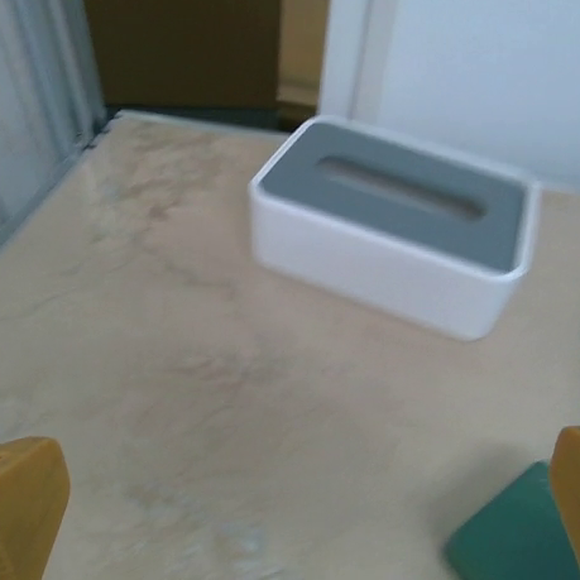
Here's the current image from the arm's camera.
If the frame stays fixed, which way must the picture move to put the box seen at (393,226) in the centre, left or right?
left
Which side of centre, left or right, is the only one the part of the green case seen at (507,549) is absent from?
left
